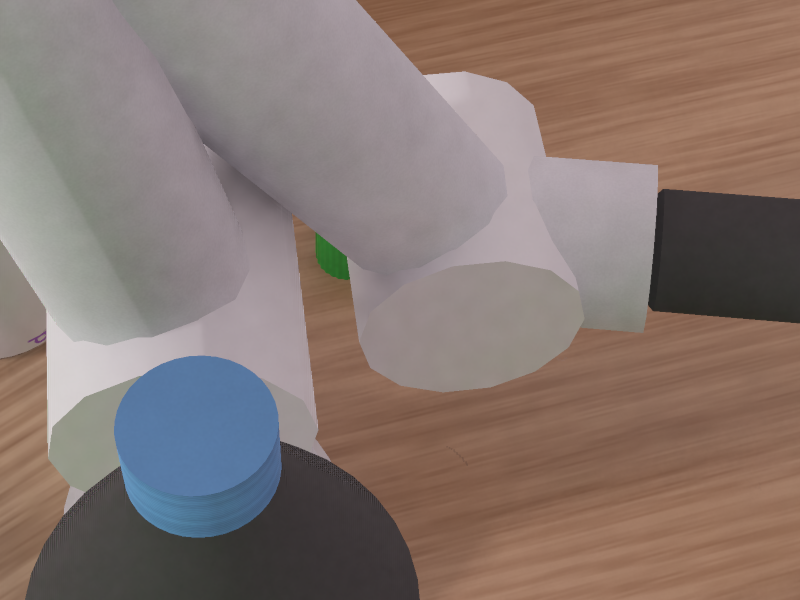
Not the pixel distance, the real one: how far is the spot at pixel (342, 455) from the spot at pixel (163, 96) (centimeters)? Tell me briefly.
Around 27.2 centimeters, point to point.
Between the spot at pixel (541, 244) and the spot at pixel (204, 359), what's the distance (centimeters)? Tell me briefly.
Looks like 25.5 centimeters.
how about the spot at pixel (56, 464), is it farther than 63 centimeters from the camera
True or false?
False.
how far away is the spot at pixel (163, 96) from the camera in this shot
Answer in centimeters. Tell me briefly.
About 40.8 centimeters.
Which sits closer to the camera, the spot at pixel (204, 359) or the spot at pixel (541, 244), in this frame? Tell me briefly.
I'd say the spot at pixel (204, 359).
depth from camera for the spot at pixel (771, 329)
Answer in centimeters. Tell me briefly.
Its depth is about 69.5 centimeters.
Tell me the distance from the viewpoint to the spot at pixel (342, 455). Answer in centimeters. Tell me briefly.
Close to 65.3 centimeters.
